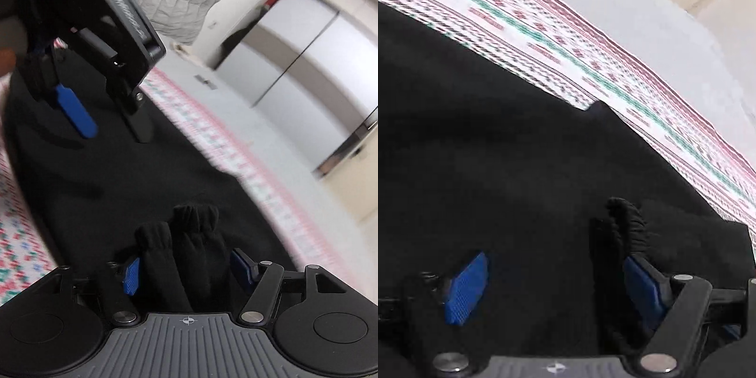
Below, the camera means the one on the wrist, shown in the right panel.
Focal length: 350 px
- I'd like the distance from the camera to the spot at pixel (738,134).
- approximately 81.7 cm
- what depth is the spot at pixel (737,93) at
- approximately 111.7 cm
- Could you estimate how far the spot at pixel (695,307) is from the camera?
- approximately 8.6 cm
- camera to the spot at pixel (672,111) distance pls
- approximately 55.1 cm
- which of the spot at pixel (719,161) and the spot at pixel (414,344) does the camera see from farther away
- the spot at pixel (719,161)
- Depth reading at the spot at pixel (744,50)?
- approximately 198.3 cm
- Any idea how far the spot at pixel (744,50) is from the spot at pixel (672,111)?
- approximately 190.7 cm
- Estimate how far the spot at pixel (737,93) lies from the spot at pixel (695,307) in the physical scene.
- approximately 123.3 cm
